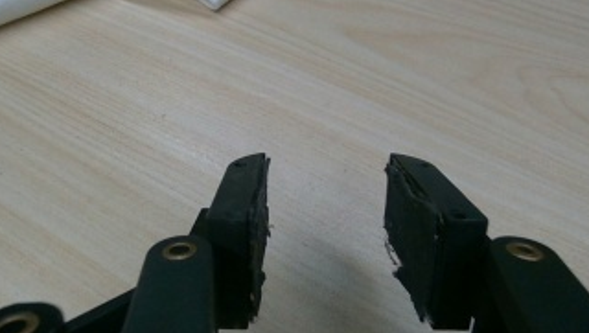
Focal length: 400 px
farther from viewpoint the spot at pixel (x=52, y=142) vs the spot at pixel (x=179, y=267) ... spot at pixel (x=52, y=142)
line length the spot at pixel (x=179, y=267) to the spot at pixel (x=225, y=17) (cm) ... 14.7
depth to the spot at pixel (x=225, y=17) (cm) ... 18.2
